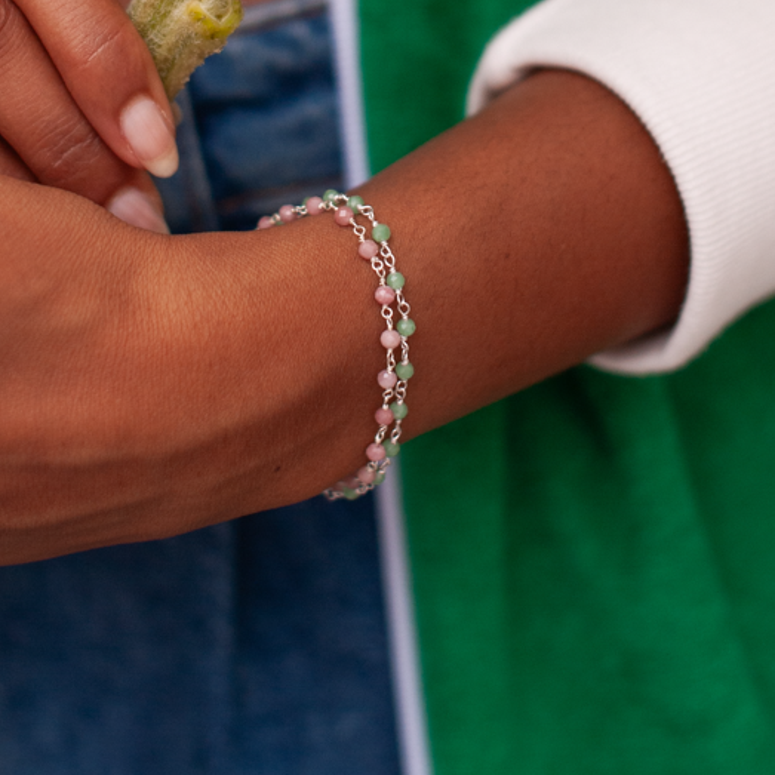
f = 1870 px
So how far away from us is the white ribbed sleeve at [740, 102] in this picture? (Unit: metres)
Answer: 0.416m
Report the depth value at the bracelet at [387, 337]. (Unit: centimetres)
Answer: 37.7cm
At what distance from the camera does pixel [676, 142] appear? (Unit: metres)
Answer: 0.412m
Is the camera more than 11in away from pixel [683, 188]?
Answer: yes
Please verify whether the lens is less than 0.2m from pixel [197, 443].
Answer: no
